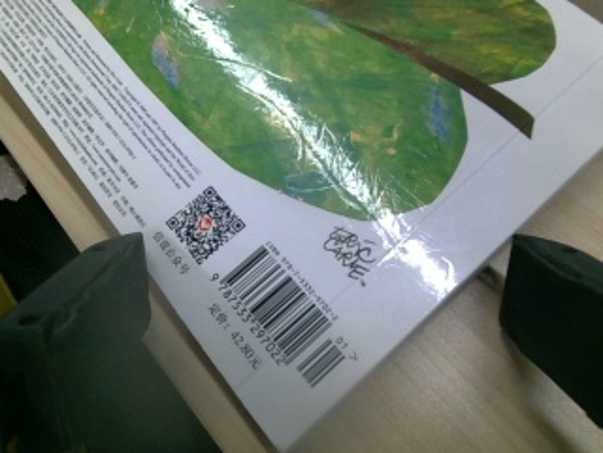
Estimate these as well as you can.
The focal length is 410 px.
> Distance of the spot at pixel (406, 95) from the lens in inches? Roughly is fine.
The spot at pixel (406, 95) sits about 5 in away.
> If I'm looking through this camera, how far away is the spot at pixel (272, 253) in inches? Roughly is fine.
4 in.
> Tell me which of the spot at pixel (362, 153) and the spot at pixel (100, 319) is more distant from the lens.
The spot at pixel (362, 153), by depth.
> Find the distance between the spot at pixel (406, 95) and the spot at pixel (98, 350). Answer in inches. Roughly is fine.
Best guess: 4 in.
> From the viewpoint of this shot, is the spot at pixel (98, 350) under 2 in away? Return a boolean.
False
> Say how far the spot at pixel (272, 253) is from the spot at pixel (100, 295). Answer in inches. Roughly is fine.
~2 in
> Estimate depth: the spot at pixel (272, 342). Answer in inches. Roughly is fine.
Roughly 4 in from the viewpoint.
